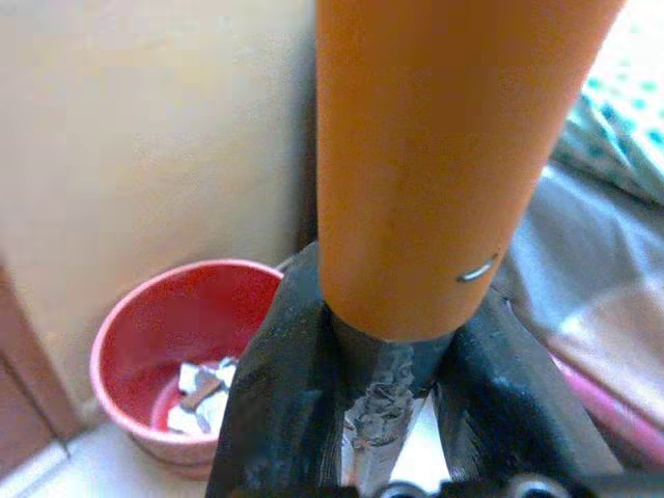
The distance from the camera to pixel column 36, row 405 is 0.593 metres.
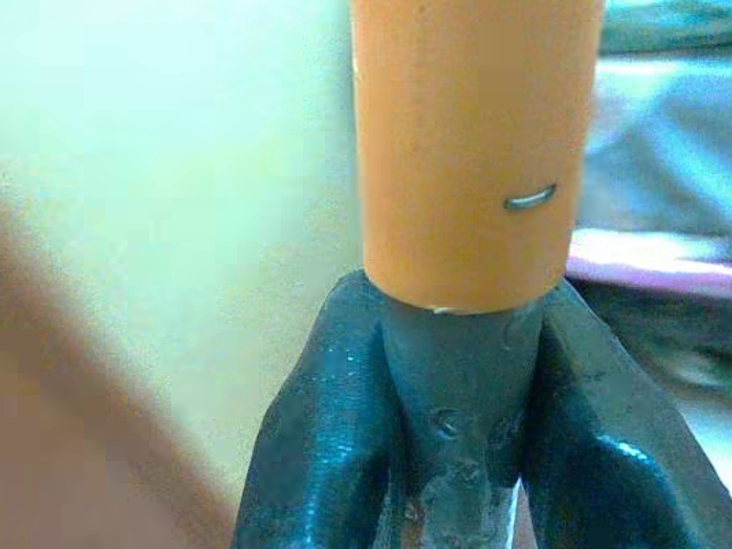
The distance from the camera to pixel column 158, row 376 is 0.566 metres.
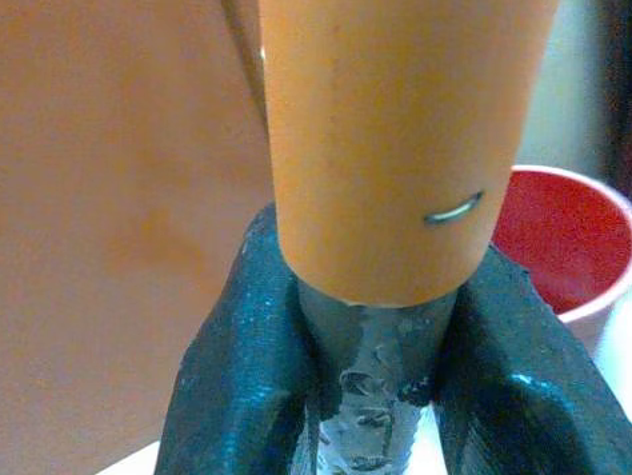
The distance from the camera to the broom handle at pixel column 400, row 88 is 0.054 metres.
